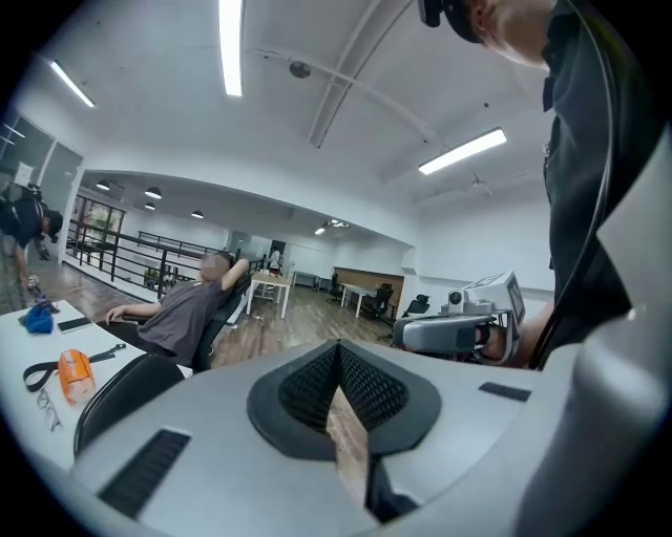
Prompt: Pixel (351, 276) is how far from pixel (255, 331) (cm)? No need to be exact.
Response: About 472 cm apart.

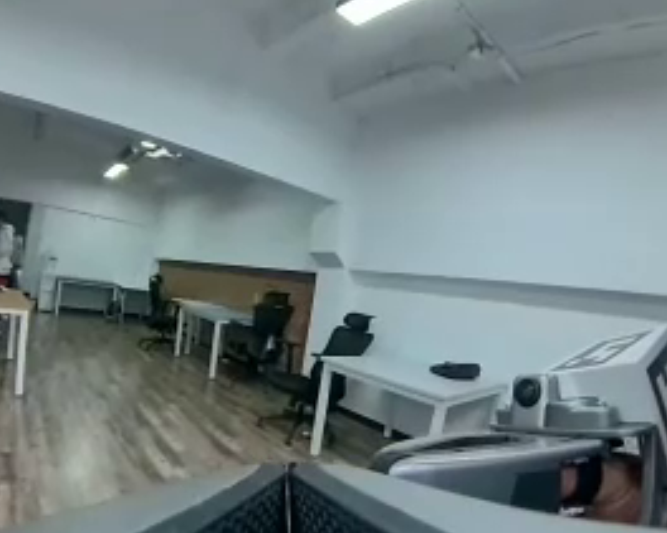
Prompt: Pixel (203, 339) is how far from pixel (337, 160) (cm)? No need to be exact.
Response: About 378 cm apart.

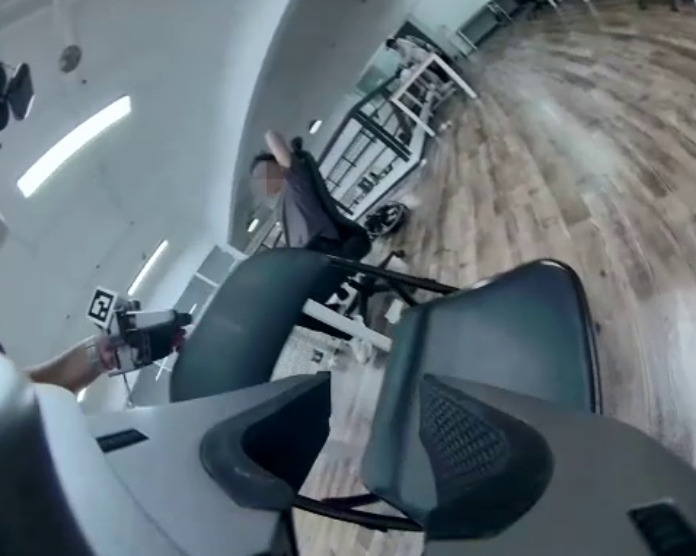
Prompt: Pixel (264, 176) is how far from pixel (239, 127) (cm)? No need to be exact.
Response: About 223 cm apart.

